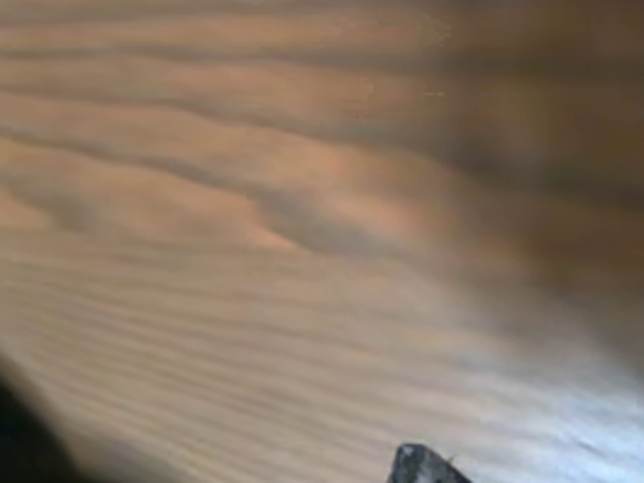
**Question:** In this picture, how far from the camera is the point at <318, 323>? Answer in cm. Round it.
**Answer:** Looks like 16 cm.

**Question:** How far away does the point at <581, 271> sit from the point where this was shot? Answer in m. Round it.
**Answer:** Its depth is about 0.13 m.

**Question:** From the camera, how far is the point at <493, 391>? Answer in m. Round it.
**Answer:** Close to 0.14 m.

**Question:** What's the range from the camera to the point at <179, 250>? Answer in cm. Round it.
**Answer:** Around 19 cm.

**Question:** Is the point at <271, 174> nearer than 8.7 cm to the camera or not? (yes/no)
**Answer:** no

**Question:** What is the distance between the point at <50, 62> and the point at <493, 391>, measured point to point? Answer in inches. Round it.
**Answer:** About 6 in.

